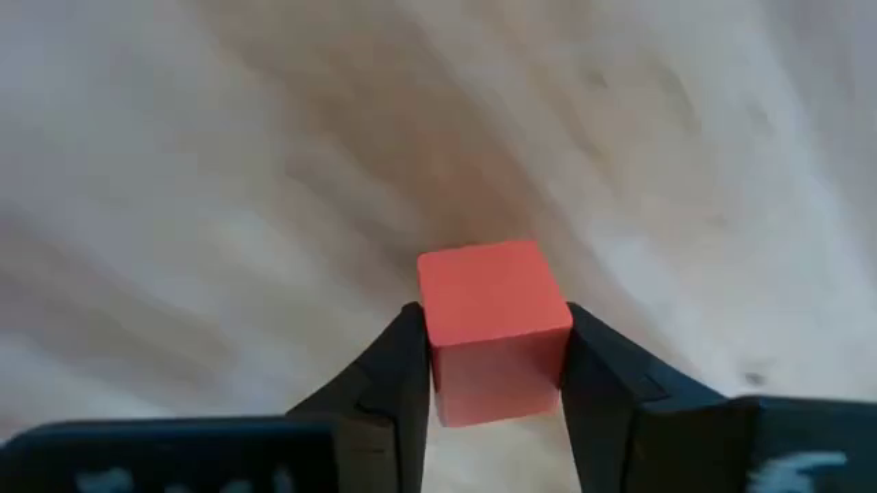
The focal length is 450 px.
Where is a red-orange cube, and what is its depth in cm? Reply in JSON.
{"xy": [495, 306], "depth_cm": 9.3}
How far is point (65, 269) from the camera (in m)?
0.134
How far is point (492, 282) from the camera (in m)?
0.098
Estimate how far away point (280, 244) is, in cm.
13.1
